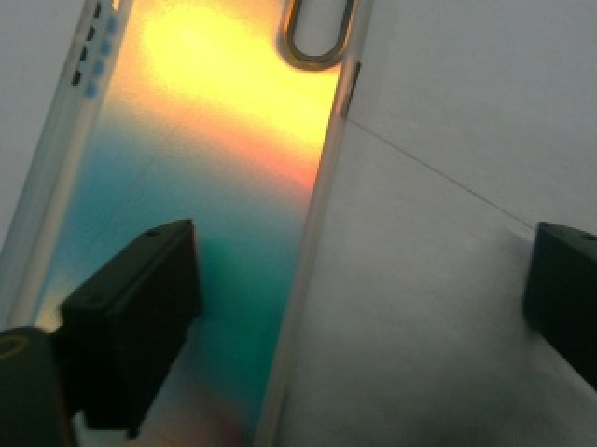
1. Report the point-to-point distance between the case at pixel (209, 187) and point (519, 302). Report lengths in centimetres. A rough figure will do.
8 cm
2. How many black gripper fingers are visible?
Two black gripper fingers are visible.
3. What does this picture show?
It shows an iridescent phone case on a pale surface, seen between the dark fingers of a gripper.
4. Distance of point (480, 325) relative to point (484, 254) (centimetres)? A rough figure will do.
2 cm
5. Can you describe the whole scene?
A phone case with a shiny, multicoloured back and clear edges lies on a pale grey-white surface. Its colours shift from yellow and orange to blue and green, and a thin dark line runs across the surface beside it. Two black gripper fingers reach in from the left and right edges of the view.
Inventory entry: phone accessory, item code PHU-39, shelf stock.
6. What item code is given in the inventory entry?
The item code is PHU-39.
